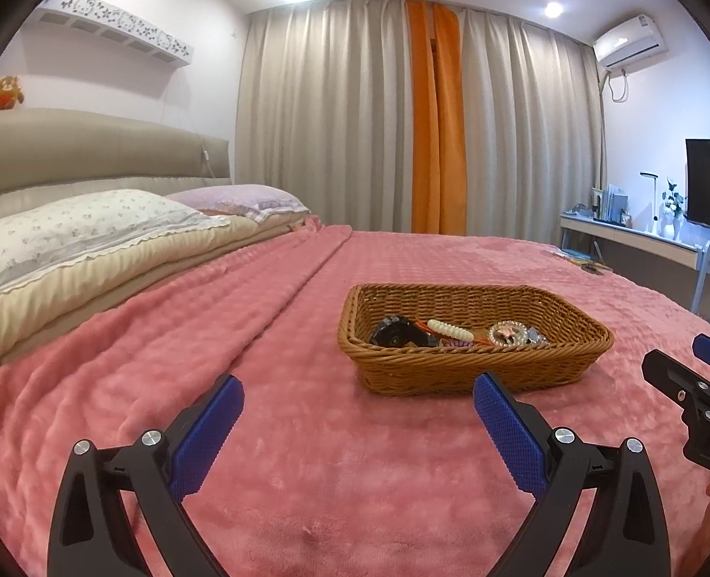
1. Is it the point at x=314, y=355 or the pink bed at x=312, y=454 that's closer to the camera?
pink bed at x=312, y=454
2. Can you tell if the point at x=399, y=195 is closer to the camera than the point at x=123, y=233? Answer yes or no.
No.
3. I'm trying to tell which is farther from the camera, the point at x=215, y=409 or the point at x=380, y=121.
point at x=380, y=121
